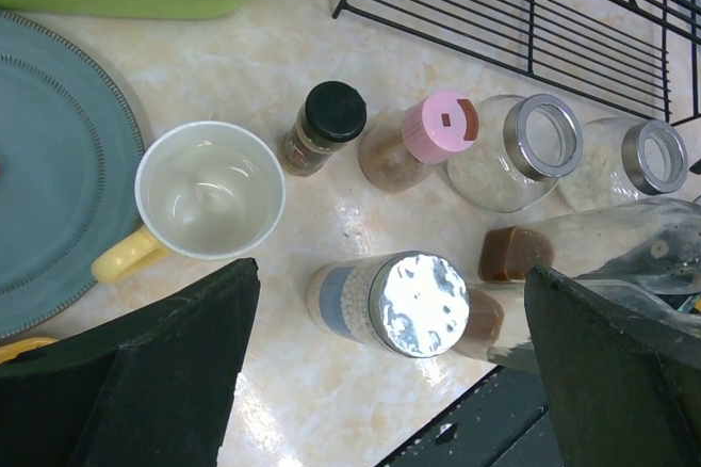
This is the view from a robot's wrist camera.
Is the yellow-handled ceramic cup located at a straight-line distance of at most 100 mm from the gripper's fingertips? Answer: No.
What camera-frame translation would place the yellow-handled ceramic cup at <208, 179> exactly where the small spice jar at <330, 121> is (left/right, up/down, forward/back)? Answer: 99 mm to the right, then 33 mm up, then 54 mm back.
